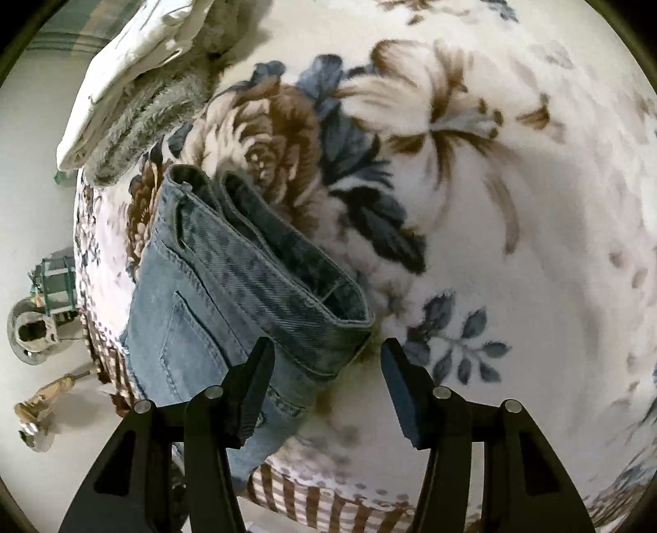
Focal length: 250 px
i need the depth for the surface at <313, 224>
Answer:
It's roughly 0.174 m from the lens.
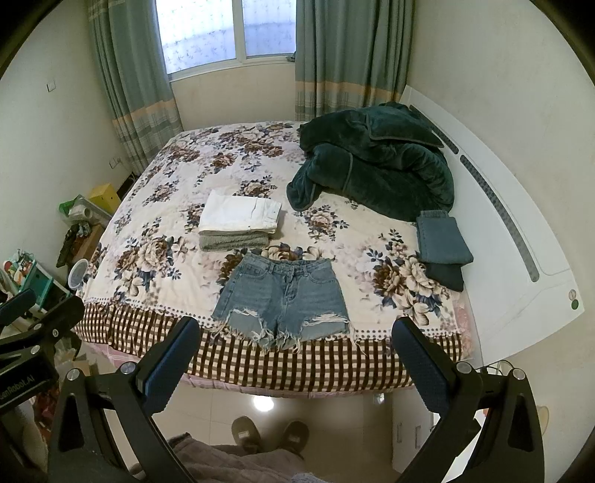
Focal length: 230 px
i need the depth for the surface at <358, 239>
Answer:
It's roughly 0.973 m from the lens.
